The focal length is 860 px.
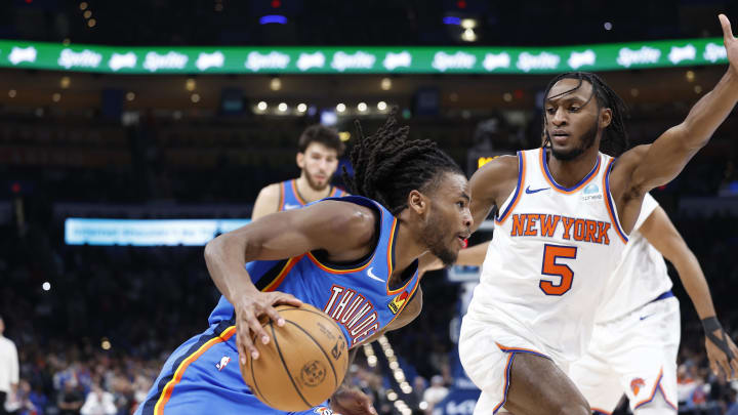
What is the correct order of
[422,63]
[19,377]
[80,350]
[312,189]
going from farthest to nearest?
[422,63] > [80,350] > [19,377] > [312,189]

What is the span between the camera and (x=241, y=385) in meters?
2.54

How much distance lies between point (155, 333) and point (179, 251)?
3.04 m

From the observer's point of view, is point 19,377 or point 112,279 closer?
point 19,377

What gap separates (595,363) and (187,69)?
15.5 metres

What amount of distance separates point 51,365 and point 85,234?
5945 millimetres

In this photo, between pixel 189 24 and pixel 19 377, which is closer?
pixel 19 377

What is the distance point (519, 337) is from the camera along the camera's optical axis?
3691mm

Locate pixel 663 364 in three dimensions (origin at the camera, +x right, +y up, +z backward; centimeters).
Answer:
(154, -82, -453)

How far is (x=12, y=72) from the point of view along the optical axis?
19.6m

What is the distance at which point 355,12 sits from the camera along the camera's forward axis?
807 inches

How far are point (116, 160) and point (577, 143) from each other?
19037 millimetres

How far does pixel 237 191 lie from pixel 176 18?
4377 millimetres

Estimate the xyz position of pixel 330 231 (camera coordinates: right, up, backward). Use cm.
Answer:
(-11, -7, -256)

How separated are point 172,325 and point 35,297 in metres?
3.34

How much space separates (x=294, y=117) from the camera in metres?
22.1

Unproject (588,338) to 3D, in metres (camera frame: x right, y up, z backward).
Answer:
(1.00, -0.60, -3.93)

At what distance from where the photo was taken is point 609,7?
801 inches

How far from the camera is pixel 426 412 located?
9.25m

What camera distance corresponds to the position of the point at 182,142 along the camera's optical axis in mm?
21453

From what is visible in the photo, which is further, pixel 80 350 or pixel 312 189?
pixel 80 350

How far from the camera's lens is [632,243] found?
488 cm

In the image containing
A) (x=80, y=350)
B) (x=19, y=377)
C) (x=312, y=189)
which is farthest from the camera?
(x=80, y=350)
